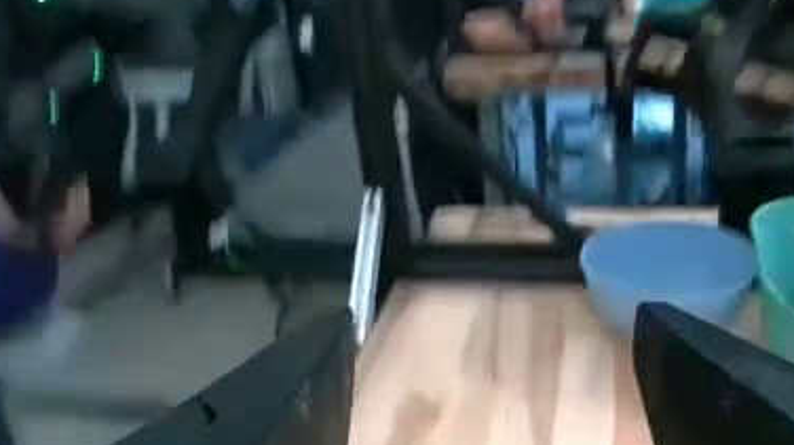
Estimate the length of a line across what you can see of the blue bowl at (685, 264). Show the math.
Actual size ≈ 14.9 cm
Edges: (587, 283), (757, 268)
Apparent size = √((757 − 587)² + (283 − 268)²) = 171 px
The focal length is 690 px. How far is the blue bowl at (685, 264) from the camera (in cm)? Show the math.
Distance from the camera = focal length × actual size ÷ apparent size = 690 × 14.9 ÷ 171 = 60.1 cm
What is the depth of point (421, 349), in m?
0.638
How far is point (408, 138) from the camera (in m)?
0.705
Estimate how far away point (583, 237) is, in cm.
68.9
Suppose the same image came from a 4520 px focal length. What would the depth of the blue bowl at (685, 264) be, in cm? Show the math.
Distance from the camera = focal length × actual size ÷ apparent size = 4520 × 14.9 ÷ 171 = 393.8 cm
